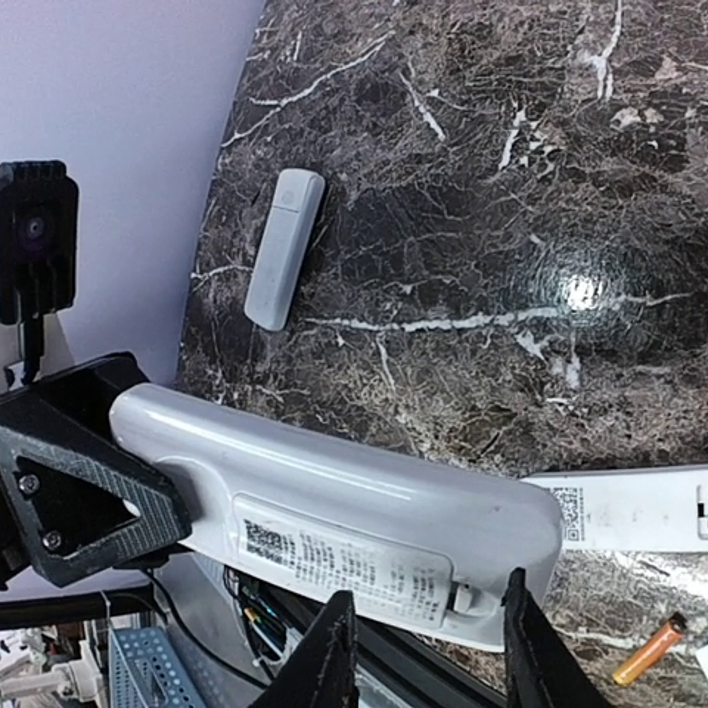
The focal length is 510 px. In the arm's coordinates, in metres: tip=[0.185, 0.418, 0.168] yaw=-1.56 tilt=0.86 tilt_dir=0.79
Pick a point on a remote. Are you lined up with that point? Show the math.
Remote: at (298, 192)
Going straight down, the gripper lands at: (464, 594)
Error right in the picture ≈ -0.248 m
Error up in the picture ≈ 0.217 m
Picture right, in the arm's axes = (cos(yaw), sin(yaw)) = (cos(-1.56), sin(-1.56)) = (0.011, -1.000)
Picture up, in the arm's axes = (-sin(yaw), cos(yaw)) = (1.000, 0.011)
Move = error right × picture right + error up × picture up = -0.248 × (0.011, -1.000) + 0.217 × (1.000, 0.011) = (0.214, 0.250) m
Goal = tip + move = (0.185, 0.418) + (0.214, 0.250) = (0.399, 0.668) m
Distance to move = √(0.214² + 0.250²) = 0.329 m
Lined up (within 0.02 m)? 0.329 ≥ 0.02, so no
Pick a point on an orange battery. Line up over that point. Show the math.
Orange battery: at (671, 633)
Going straight down, the gripper lands at: (464, 594)
Error right in the picture ≈ 0.019 m
Error up in the picture ≈ -0.064 m
Picture right, in the arm's axes = (cos(yaw), sin(yaw)) = (cos(-1.56), sin(-1.56)) = (0.011, -1.000)
Picture up, in the arm's axes = (-sin(yaw), cos(yaw)) = (1.000, 0.011)
Move = error right × picture right + error up × picture up = 0.019 × (0.011, -1.000) + (-0.064) × (1.000, 0.011) = (-0.064, -0.020) m
Goal = tip + move = (0.185, 0.418) + (-0.064, -0.020) = (0.121, 0.398) m
Distance to move = √((-0.064)² + (-0.020)²) = 0.067 m
Already lined up (within 0.02 m)? 0.067 ≥ 0.02, so no
